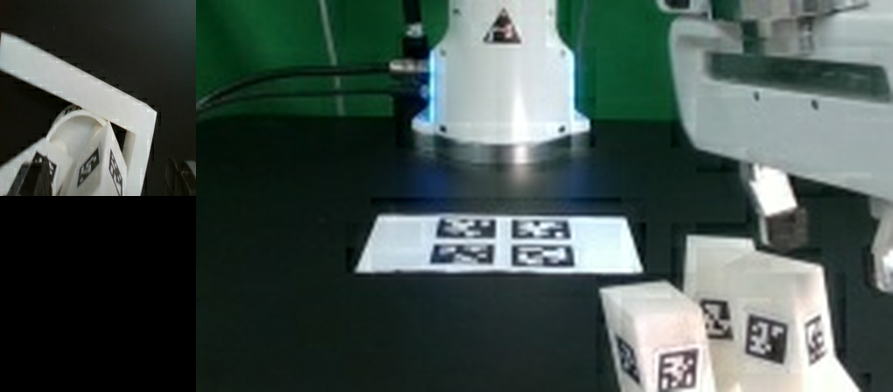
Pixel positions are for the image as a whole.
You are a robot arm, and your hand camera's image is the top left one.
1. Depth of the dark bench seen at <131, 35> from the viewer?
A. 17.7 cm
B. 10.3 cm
A
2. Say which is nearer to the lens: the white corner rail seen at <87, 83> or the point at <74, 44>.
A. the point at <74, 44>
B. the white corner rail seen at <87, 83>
B
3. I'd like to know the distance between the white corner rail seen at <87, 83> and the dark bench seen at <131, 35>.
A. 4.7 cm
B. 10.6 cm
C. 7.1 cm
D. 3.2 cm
C
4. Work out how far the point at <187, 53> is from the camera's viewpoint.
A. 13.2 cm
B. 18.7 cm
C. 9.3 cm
B
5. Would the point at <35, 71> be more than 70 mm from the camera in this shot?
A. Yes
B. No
A
